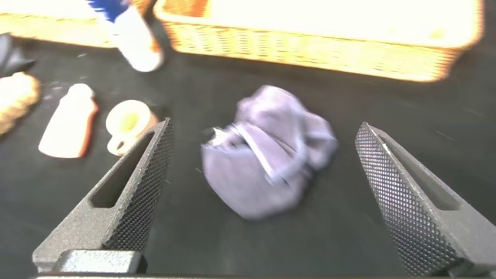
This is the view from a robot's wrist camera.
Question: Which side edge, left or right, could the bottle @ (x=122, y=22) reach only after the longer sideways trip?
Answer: right

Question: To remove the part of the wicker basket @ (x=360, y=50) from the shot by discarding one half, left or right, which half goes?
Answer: right

